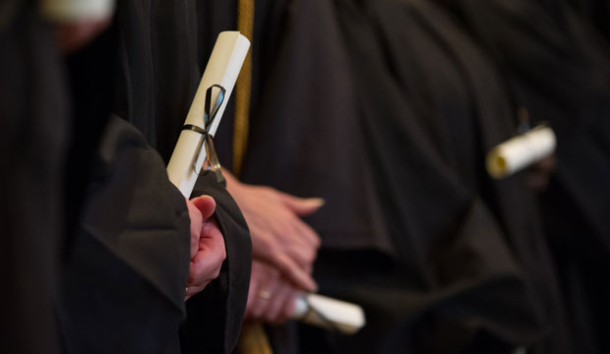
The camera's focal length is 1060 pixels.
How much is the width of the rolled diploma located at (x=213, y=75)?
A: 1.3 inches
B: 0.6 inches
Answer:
A: 1.3 inches
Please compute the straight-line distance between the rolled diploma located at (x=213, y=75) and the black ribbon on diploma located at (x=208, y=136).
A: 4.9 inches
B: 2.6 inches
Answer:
B: 2.6 inches
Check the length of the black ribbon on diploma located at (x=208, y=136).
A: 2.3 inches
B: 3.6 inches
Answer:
B: 3.6 inches
